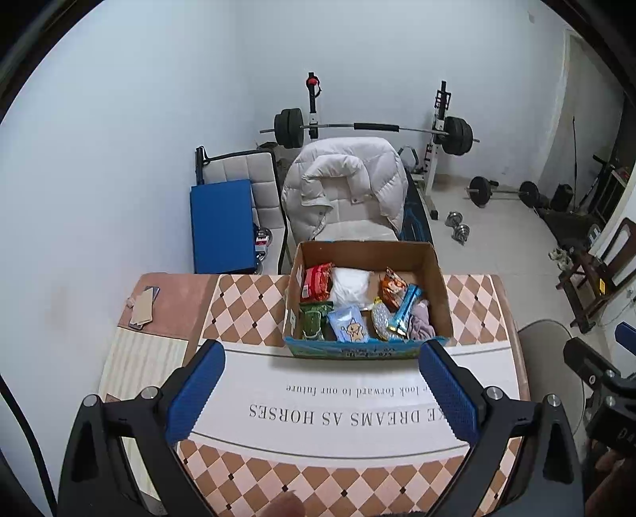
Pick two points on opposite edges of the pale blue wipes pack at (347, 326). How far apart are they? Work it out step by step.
Real size ≈ 7.0 cm
Edges: (334, 333), (363, 319)
Size in the image = √((363 - 334)² + (333 - 319)²) = 32 px
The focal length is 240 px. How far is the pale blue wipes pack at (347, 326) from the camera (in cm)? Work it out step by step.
Depth = focal length × real size / size in the image = 240 × 7.0 / 32 = 52.5 cm
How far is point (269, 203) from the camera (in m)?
1.148
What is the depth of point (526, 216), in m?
1.848
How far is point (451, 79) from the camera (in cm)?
134.3
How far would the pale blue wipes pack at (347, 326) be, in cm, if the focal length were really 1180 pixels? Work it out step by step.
Depth = focal length × real size / size in the image = 1180 × 7.0 / 32 = 258.1 cm
